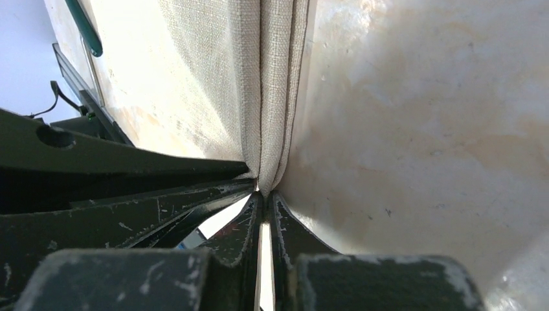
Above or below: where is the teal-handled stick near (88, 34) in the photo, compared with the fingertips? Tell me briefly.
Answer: The teal-handled stick near (88, 34) appears above the fingertips in the photo.
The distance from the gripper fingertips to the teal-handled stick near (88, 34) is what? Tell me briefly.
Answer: Right now, the teal-handled stick near (88, 34) is 0.305 m from the gripper tips.
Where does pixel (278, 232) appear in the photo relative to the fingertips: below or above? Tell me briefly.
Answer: Pixel (278, 232) appears below the fingertips in the photo.
